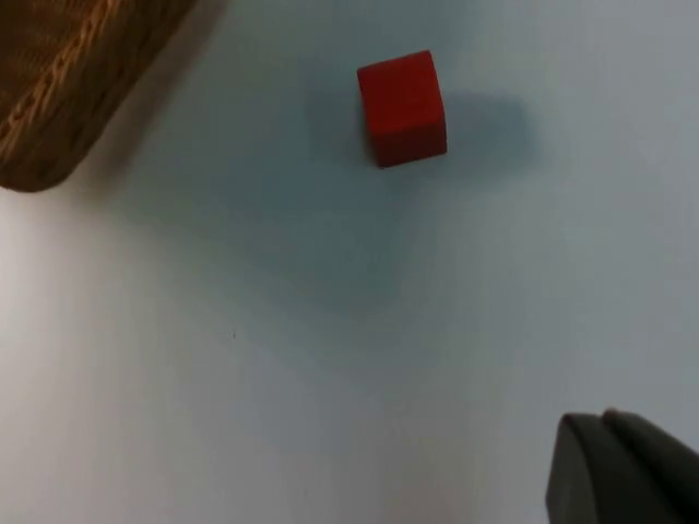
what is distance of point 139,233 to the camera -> 481 mm
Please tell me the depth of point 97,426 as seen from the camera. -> 448 mm
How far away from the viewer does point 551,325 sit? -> 415 mm
